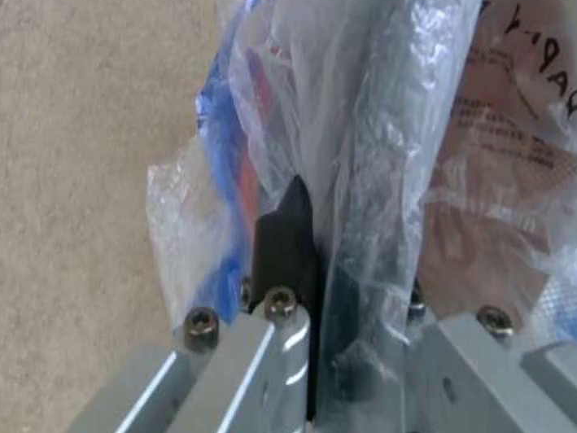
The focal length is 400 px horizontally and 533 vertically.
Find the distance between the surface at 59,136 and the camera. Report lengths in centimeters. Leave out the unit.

37.5

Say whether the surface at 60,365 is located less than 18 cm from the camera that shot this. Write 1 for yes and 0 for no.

0

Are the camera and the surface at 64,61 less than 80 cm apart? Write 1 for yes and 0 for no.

1

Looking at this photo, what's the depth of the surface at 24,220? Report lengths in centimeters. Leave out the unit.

37.1

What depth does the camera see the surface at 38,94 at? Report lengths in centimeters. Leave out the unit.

36.7

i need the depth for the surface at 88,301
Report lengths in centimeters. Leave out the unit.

39.3

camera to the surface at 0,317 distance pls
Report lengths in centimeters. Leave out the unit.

37.0

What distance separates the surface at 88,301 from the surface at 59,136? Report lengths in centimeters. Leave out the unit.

12.5

